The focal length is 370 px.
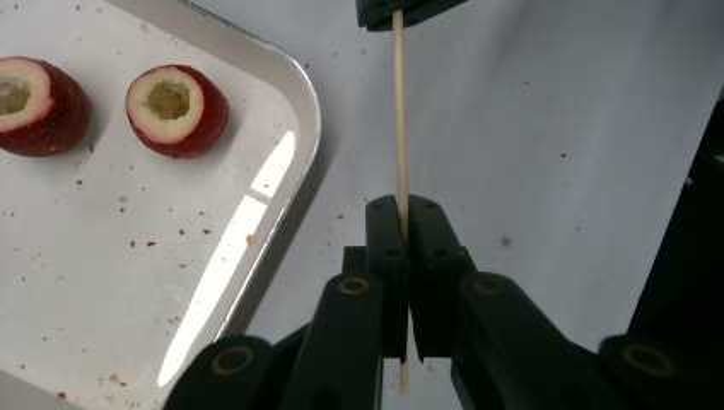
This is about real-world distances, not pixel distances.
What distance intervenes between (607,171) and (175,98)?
16.6 centimetres

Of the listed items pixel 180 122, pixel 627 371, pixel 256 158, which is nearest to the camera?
pixel 627 371

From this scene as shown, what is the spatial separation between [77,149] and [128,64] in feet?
0.120

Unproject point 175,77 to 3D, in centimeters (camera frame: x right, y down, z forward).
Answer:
(-6.1, -4.1, 11.9)

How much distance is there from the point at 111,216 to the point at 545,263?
0.165m

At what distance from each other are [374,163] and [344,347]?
3.81 inches

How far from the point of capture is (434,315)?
75mm

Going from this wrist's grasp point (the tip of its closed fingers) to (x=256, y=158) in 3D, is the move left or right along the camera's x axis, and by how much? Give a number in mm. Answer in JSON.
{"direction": "left", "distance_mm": 49}

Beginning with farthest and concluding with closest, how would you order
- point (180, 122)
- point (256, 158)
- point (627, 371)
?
point (256, 158)
point (180, 122)
point (627, 371)

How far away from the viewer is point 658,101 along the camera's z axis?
0.153m

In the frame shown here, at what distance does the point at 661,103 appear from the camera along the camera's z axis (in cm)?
15.3

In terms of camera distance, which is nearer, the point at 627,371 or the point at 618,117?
the point at 627,371

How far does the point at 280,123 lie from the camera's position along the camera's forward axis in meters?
0.140

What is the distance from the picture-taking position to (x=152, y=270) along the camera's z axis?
0.133 meters

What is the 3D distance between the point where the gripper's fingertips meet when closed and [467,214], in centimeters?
4.5

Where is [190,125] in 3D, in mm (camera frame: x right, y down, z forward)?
(-55, -26, 119)

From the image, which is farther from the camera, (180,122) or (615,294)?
(615,294)

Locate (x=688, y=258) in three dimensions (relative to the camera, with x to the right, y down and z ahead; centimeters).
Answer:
(15.8, 2.6, 17.8)

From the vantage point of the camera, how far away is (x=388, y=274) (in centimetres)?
7.6

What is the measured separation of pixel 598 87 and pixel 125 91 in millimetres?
186

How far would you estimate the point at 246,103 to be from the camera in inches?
5.51

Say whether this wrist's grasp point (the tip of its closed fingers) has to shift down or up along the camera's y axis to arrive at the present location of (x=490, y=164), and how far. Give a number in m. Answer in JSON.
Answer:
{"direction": "up", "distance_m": 0.023}

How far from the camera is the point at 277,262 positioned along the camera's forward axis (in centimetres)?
14.0

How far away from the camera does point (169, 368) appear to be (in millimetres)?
132

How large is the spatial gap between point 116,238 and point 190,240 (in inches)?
1.03

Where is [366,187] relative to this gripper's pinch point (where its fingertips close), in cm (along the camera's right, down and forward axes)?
(-0.8, -1.4, 3.0)

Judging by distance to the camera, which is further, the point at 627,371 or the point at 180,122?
the point at 180,122
